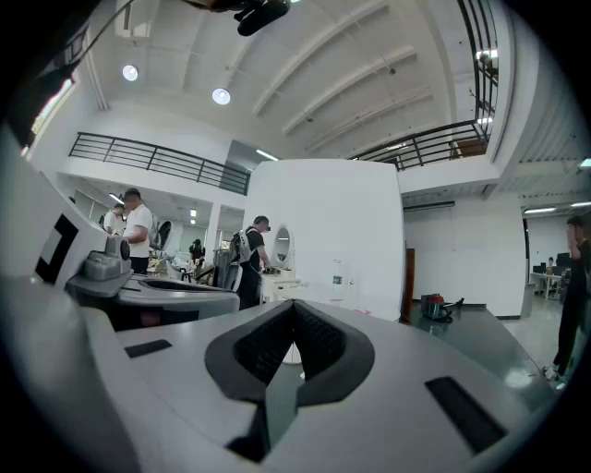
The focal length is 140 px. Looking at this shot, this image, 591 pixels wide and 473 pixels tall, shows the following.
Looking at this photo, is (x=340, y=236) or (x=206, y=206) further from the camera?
(x=206, y=206)

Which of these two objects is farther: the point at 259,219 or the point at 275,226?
the point at 275,226

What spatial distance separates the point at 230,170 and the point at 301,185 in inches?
125.30

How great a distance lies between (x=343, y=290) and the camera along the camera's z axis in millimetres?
1223

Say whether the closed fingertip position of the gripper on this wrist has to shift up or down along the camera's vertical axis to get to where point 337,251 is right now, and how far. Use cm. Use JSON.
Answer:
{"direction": "down", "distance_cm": 13.5}

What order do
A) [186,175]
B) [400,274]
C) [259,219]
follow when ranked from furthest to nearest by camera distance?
1. [186,175]
2. [259,219]
3. [400,274]

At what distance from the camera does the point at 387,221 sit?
1096mm

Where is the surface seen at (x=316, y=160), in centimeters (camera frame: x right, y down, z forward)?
(31.8, -110.9, 193.6)

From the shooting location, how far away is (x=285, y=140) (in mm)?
5170

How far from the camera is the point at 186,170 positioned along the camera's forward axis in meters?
3.18

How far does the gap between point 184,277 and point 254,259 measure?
4.287 feet

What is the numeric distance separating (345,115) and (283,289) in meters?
5.64

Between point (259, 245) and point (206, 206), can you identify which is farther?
point (206, 206)

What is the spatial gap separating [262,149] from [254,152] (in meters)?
0.46

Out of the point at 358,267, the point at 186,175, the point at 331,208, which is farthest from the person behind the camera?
the point at 186,175

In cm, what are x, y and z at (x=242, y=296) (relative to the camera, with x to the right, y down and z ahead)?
(-69.2, 81.5, 168.4)

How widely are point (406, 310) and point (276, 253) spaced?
249.1 cm

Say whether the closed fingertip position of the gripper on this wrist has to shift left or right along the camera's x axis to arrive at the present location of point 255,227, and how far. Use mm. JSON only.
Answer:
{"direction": "left", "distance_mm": 551}

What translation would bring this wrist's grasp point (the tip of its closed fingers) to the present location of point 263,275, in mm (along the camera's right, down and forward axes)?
(-427, 522, 1754)

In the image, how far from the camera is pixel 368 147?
15.178ft

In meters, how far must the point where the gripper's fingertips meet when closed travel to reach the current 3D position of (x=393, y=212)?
1.31

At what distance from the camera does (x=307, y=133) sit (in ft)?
16.14

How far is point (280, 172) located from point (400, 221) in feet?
7.92

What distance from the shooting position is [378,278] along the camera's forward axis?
42.59 inches

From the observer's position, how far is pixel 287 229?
7.099ft

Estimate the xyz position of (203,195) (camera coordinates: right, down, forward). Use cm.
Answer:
(-257.3, -109.4, 344.7)

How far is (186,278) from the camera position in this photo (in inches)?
73.71
